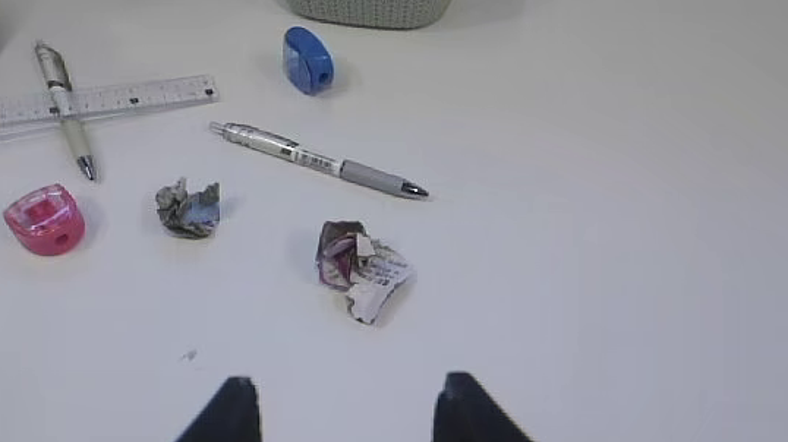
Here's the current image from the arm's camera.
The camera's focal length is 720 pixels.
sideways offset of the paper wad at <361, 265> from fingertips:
0.014 m to the right
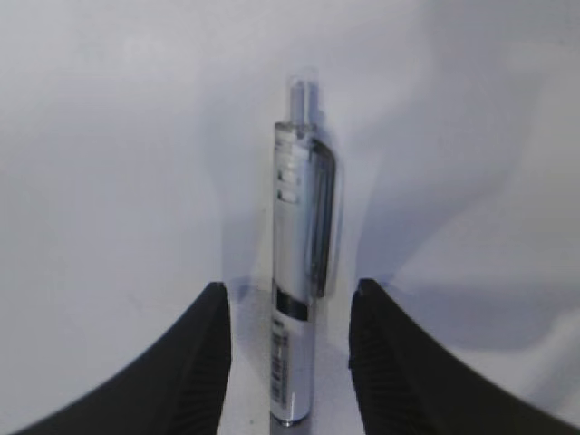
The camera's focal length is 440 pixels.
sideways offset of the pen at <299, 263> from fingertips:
0.003 m to the right
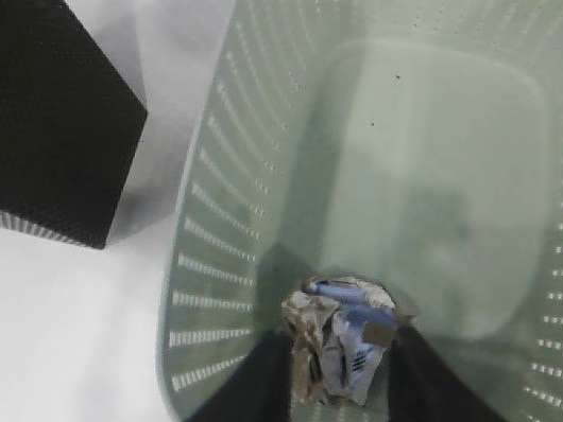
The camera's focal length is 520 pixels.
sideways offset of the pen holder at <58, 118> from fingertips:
0.093 m to the left
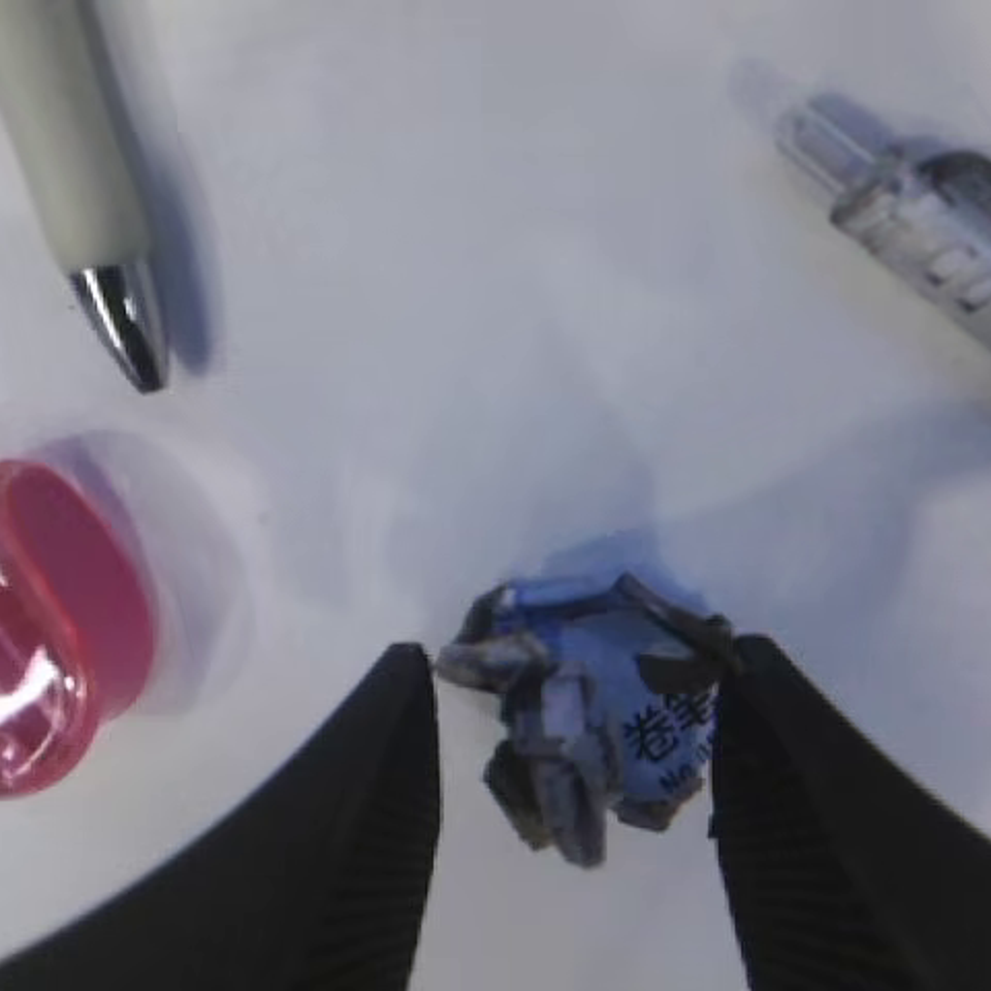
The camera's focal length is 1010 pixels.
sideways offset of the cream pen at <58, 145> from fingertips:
0.057 m to the left
